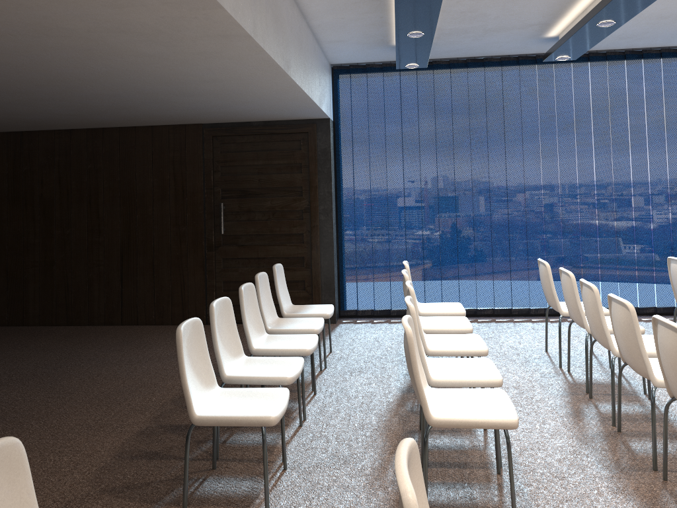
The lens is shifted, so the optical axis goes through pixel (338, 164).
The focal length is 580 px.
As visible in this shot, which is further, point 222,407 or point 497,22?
point 497,22

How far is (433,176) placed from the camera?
23.2 feet

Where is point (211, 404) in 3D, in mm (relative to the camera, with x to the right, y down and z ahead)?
(-677, 1283, 3099)

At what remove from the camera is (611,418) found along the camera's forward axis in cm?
377

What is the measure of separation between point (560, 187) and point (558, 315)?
153 centimetres

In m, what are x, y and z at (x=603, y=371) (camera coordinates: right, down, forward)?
(2.23, 1.73, 4.86)

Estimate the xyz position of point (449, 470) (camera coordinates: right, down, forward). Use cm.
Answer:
(62, 171, 323)

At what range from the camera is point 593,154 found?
272 inches

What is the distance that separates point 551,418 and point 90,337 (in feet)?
16.5

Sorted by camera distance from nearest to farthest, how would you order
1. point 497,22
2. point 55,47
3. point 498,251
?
point 55,47 → point 497,22 → point 498,251

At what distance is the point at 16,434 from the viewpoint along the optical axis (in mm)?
3915

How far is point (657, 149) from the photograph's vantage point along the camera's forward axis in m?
6.81

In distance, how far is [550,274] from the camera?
5092mm

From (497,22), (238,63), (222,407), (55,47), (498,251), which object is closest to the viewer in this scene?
(222,407)

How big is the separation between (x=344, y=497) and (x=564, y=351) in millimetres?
3258

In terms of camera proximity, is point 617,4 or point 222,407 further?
point 617,4

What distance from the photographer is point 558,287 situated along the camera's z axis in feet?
22.5

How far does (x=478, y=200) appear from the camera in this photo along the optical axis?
6.99 meters

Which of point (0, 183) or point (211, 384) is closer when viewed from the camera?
point (211, 384)

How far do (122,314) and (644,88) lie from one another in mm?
6863

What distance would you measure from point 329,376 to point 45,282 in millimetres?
4286

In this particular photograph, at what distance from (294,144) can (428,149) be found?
164 centimetres

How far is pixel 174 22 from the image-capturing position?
9.71ft
